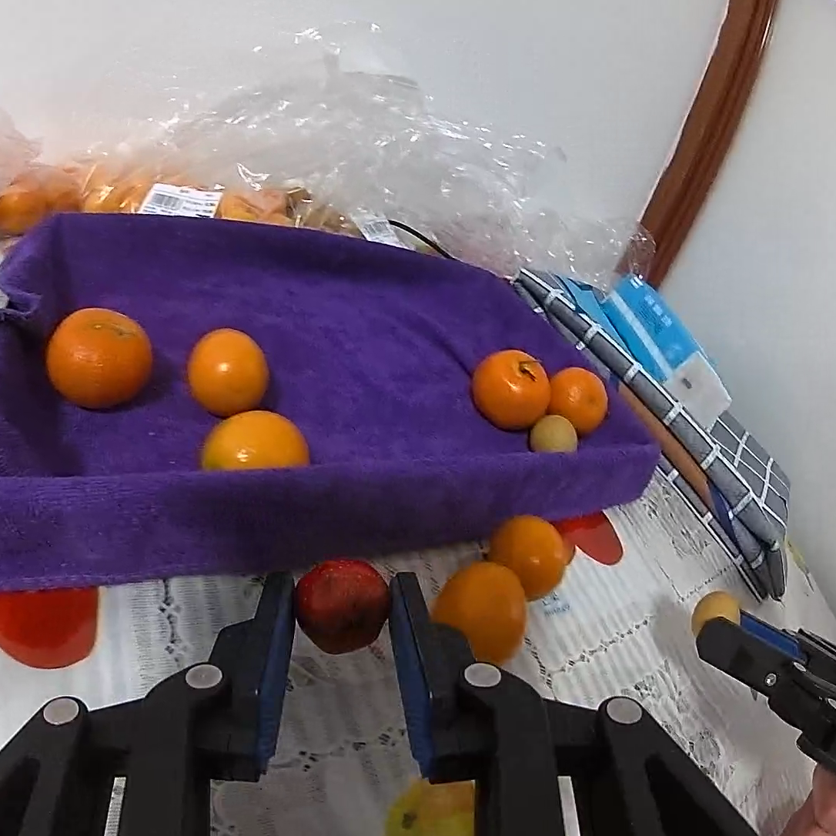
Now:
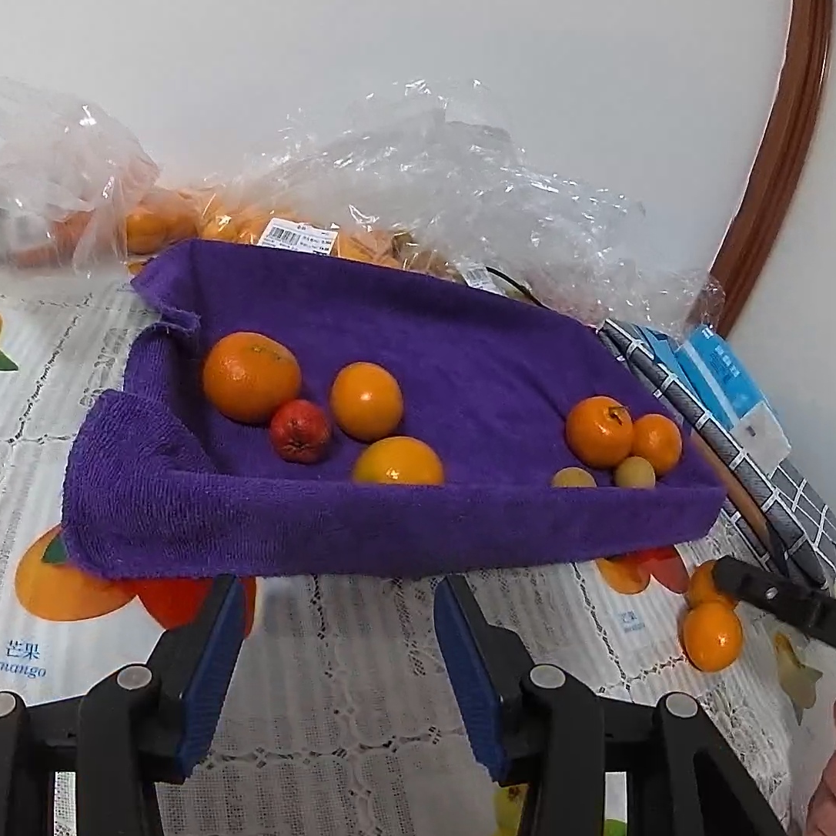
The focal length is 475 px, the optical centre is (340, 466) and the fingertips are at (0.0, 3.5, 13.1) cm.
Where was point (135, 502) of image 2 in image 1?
out of view
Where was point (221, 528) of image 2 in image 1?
[43, 536]
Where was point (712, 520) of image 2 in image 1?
[646, 480]
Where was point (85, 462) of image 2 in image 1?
out of view
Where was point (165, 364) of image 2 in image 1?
out of view
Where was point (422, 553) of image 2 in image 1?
[277, 546]
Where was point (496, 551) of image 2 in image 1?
[375, 536]
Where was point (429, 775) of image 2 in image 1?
[302, 806]
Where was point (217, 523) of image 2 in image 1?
[35, 531]
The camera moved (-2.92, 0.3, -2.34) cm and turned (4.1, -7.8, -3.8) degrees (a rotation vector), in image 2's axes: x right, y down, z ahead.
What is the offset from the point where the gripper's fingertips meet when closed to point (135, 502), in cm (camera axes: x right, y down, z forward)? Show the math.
Same point in image 1: out of view, so can't triangulate
Depth by eye ≈ 12.5 cm
Right of the camera ≈ -5.8 cm
Down from the camera ≈ 1.0 cm
From the fingertips = (right, down, depth) - fingertips = (-5.8, 1.0, 12.5) - (0.0, 3.5, 13.1) = (-5.8, -2.5, -0.6) cm
Between the fingers? no
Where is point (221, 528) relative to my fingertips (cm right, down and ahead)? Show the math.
Same point in image 1: (43, 536)
Lens distortion: too large to triangulate
Depth by eye ≈ 13.7 cm
Right of the camera = (x - centre x) · depth / focal length = (221 - 340) · 13.7 / 475 = -3.4 cm
Down from the camera = (y - centre y) · depth / focal length = (528 - 466) · 13.7 / 475 = 1.8 cm
From the fingertips = (right, down, depth) - fingertips = (-3.4, 1.8, 13.7) - (0.0, 3.5, 13.1) = (-3.4, -1.7, 0.6) cm
Between the fingers? maybe
